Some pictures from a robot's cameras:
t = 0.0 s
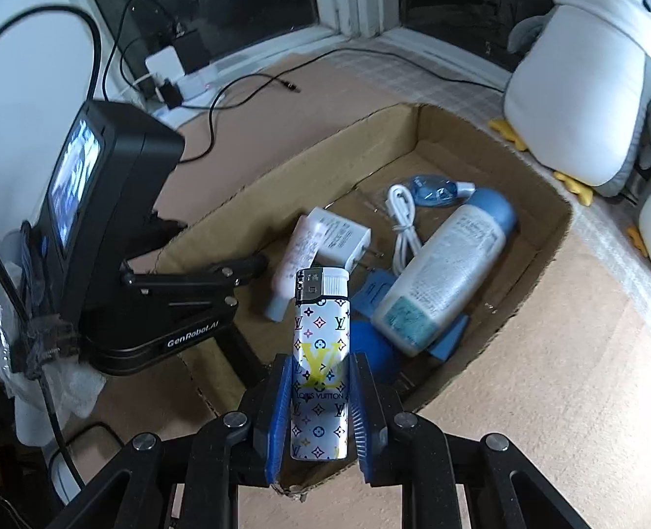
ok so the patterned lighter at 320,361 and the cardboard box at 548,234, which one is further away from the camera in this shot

the cardboard box

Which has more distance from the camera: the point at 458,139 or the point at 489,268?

the point at 458,139

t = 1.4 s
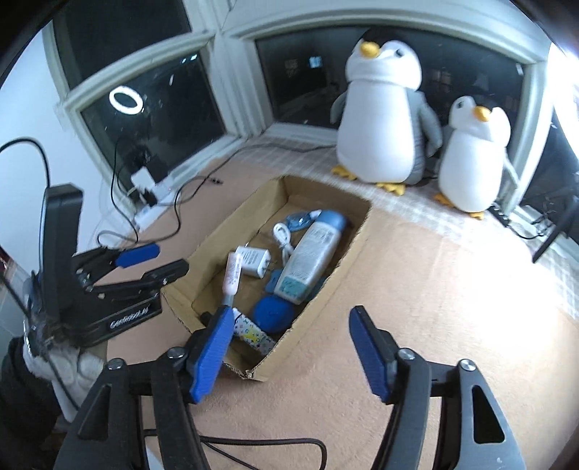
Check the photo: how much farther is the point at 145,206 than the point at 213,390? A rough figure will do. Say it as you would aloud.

twenty-three centimetres

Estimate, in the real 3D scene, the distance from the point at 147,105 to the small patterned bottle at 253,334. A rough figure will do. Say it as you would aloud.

fifty-eight centimetres

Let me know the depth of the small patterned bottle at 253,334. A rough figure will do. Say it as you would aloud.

twenty-four centimetres

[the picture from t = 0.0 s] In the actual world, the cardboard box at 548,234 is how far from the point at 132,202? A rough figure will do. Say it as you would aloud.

twenty-seven centimetres

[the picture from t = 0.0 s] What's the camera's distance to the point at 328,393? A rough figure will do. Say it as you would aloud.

eleven centimetres

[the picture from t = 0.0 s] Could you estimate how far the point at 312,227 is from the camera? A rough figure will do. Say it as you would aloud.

twenty centimetres

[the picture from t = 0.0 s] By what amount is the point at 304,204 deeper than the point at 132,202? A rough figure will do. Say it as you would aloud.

fifteen centimetres

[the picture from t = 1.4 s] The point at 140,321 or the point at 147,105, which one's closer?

the point at 140,321

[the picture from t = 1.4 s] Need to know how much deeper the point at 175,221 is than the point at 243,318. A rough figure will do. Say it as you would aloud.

eighteen centimetres

